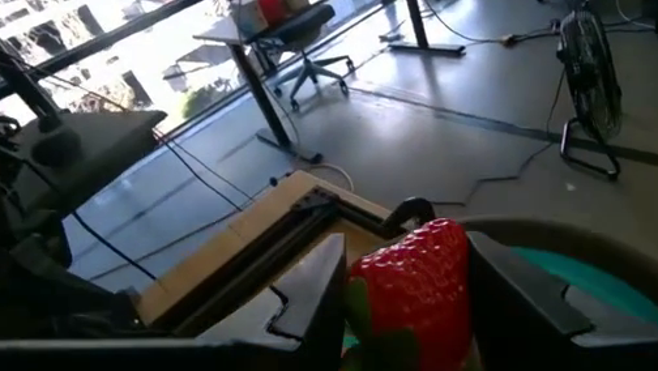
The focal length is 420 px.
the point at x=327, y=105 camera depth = 3.15 m
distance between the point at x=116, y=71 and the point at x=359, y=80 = 1.82 m
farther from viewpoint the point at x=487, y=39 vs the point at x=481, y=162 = the point at x=487, y=39
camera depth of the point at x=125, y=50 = 3.28 m
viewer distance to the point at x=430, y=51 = 3.23 m
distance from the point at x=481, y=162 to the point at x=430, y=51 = 1.56 m
